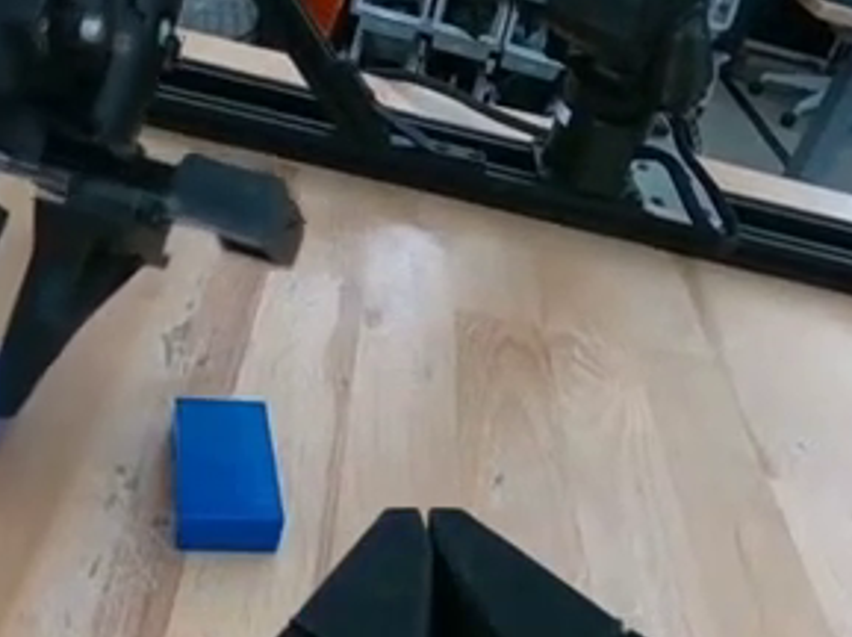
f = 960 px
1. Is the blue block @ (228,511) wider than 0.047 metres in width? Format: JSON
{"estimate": false}
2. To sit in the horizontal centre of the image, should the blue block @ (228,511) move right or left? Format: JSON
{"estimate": "right"}
